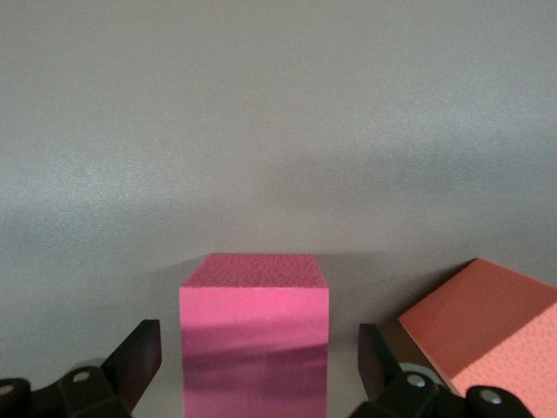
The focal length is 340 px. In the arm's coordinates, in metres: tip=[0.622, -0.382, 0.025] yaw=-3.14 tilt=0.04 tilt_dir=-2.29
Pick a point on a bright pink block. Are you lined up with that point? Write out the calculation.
Bright pink block: at (254, 334)
Where the gripper would land: (260, 340)
Offset right in the picture ≈ -0.001 m
Offset up in the picture ≈ 0.015 m
Picture right, in the arm's axes = (cos(yaw), sin(yaw)) = (cos(-3.14), sin(-3.14)) = (-1.000, -0.002)
Picture up, in the arm's axes = (-sin(yaw), cos(yaw)) = (0.002, -1.000)
Move = offset right * picture right + offset up * picture up = -0.001 * (-1.000, -0.002) + 0.015 * (0.002, -1.000) = (0.001, -0.015) m
New position = tip + move = (0.622, -0.382) + (0.001, -0.015) = (0.623, -0.397) m
Length of the move = sqrt(0.001^2 + (-0.015)^2) = 0.015 m
Lined up (within 0.02 m)? 0.015 < 0.02, so yes
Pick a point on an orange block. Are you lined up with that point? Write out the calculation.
Orange block: at (488, 327)
Where the gripper would land: (260, 340)
Offset right in the picture ≈ 0.101 m
Offset up in the picture ≈ 0.011 m
Picture right, in the arm's axes = (cos(yaw), sin(yaw)) = (cos(-3.14), sin(-3.14)) = (-1.000, -0.002)
Picture up, in the arm's axes = (-sin(yaw), cos(yaw)) = (0.002, -1.000)
Move = offset right * picture right + offset up * picture up = 0.101 * (-1.000, -0.002) + 0.011 * (0.002, -1.000) = (-0.101, -0.011) m
New position = tip + move = (0.622, -0.382) + (-0.101, -0.011) = (0.521, -0.393) m
Length of the move = sqrt((-0.101)^2 + (-0.011)^2) = 0.102 m
Lined up (within 0.02 m)? 0.102 >= 0.02, so no
